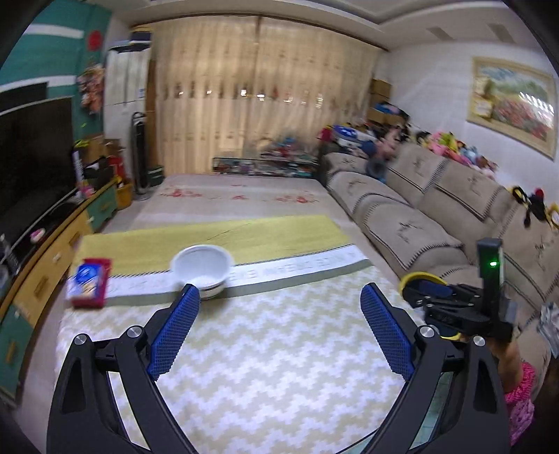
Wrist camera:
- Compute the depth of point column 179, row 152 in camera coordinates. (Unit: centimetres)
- 243.4cm
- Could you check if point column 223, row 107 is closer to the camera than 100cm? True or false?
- false
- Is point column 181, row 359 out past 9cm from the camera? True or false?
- true
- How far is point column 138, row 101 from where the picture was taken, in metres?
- 1.668m
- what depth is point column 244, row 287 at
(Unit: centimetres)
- 34.5cm
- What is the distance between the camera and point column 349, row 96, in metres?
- 2.371m
